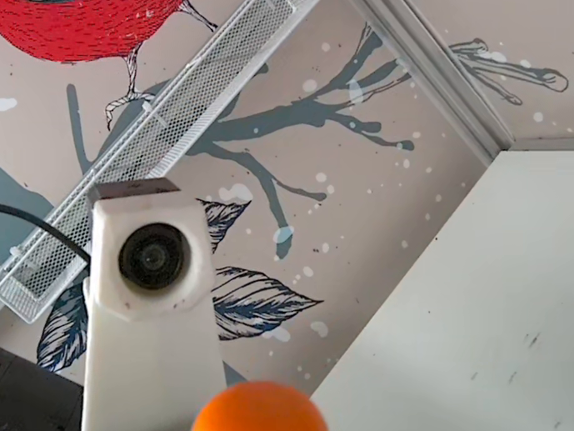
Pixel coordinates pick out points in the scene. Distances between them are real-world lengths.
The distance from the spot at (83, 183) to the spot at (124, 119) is 0.089 meters.
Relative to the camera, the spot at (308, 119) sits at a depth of 0.740 meters.
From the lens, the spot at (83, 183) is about 0.655 meters away.
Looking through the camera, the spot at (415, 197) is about 0.797 meters away.
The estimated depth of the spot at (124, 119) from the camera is 0.678 meters.
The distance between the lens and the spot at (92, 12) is 0.654 meters.
